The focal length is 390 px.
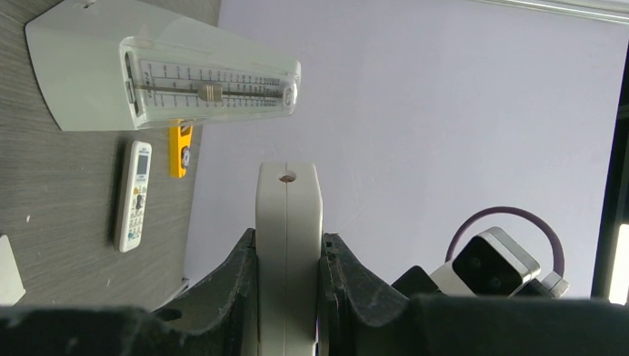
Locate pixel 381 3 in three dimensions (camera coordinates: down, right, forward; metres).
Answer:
(-0.386, 0.146, 0.876)

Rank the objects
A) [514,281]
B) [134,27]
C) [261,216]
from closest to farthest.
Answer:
[261,216] → [514,281] → [134,27]

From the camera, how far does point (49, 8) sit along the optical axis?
29.7cm

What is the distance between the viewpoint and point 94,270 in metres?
0.421

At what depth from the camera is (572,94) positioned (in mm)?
893

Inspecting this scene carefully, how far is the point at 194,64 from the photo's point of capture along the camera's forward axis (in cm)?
31.3

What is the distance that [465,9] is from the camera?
882 mm

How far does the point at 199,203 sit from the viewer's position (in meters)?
0.849

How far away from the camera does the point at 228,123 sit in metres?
0.854

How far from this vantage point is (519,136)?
0.887 metres

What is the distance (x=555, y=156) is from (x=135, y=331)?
1.024 metres

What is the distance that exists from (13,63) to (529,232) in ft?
3.108

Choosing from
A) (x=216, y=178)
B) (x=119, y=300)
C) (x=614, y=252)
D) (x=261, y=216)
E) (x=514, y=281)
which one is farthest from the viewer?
(x=614, y=252)

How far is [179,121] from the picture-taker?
0.348 meters

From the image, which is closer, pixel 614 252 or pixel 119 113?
pixel 119 113

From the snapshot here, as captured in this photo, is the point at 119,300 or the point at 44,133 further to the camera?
the point at 119,300

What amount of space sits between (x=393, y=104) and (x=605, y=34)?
503 millimetres

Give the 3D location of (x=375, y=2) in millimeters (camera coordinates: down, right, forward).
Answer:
(-388, 134, 876)

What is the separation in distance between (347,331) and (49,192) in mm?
343

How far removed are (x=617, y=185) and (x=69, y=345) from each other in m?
2.797

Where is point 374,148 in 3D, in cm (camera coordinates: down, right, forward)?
(-6.5, 13.3, 87.5)

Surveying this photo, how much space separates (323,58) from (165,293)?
22.91 inches
